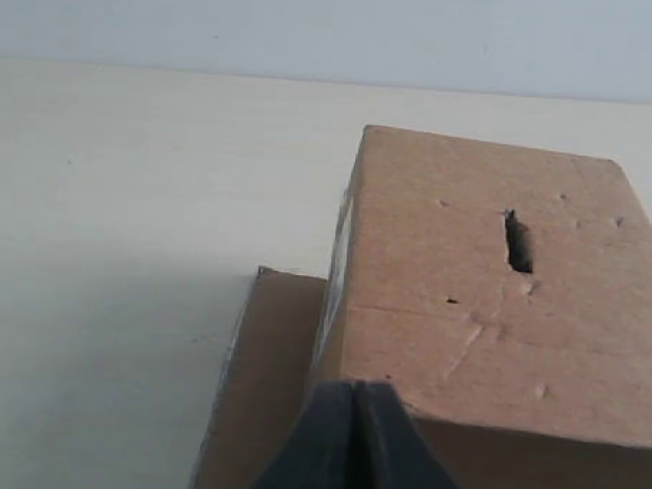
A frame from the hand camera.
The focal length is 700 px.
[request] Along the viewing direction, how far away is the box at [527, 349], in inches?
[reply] Around 9.3 inches.
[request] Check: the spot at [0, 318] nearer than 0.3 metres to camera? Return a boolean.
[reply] False
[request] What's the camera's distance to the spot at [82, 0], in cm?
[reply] Around 63.5 centimetres.
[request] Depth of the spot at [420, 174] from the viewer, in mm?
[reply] Around 327 millimetres.
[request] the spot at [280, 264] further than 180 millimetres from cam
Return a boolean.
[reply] True
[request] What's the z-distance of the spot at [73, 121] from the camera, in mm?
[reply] Around 570 millimetres.
